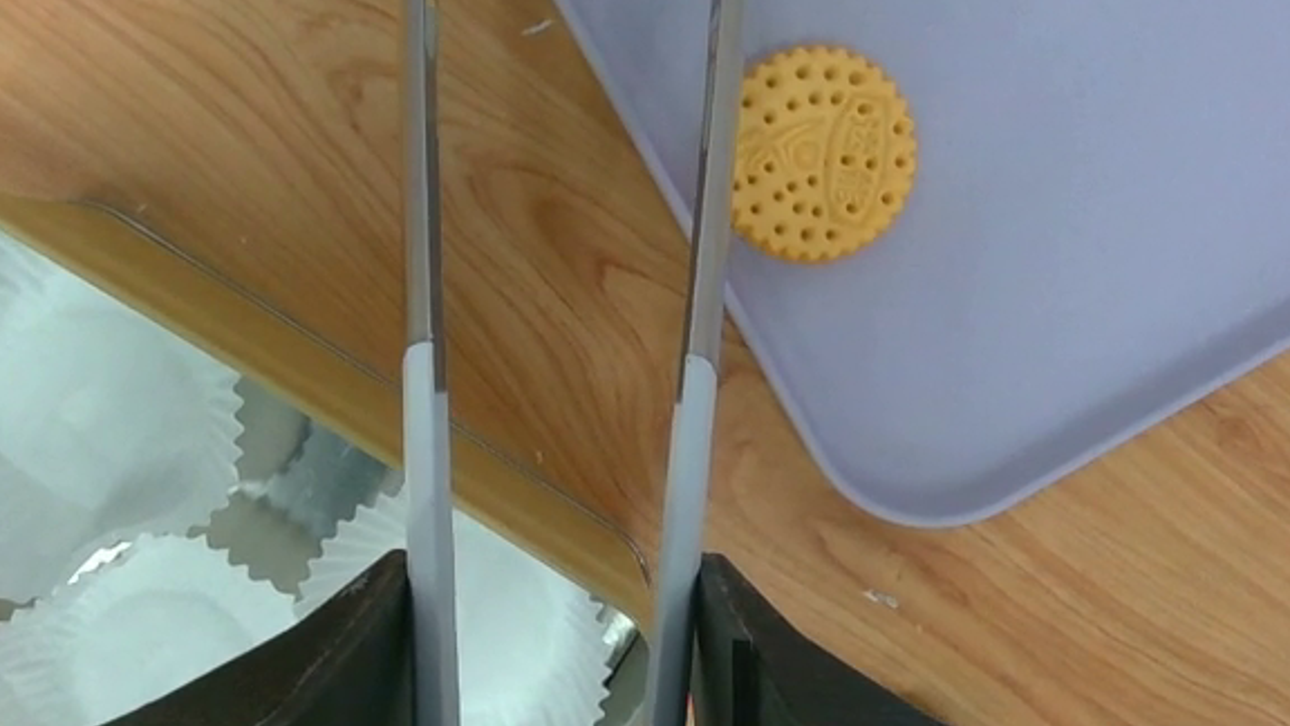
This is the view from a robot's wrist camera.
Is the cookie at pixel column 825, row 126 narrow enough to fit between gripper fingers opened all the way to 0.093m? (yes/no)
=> Yes
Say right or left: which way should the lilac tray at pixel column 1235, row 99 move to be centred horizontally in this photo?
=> Left
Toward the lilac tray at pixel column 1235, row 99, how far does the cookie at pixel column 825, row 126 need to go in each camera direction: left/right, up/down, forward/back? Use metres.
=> Right 0.100m, up 0.010m and forward 0.009m
